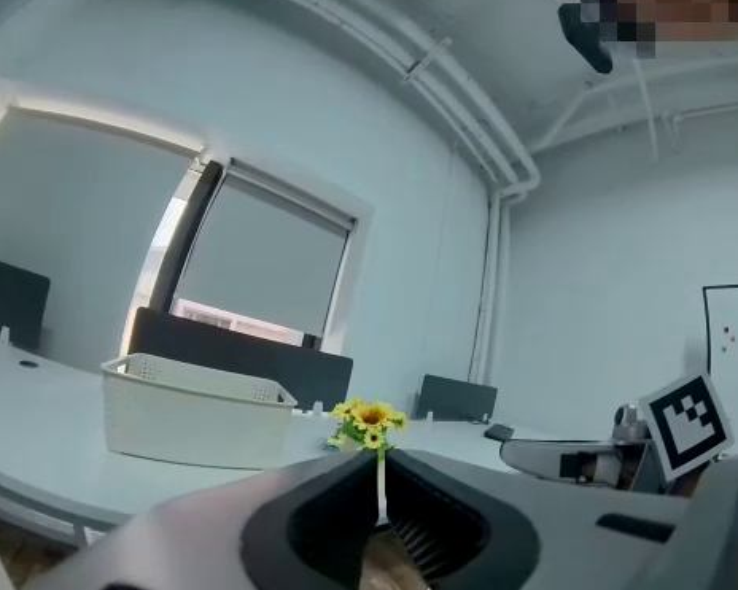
Pick the farther one: pixel (409, 277) or the basket near (196, 414).
Pixel (409, 277).
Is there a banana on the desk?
no
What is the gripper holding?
a stem with yellow flowers, apparently in a small vase
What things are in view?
basket, yellow flowers, desk, dark dividers, window blinds, pipes, black-and-white marker
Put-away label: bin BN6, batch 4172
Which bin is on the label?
BN6
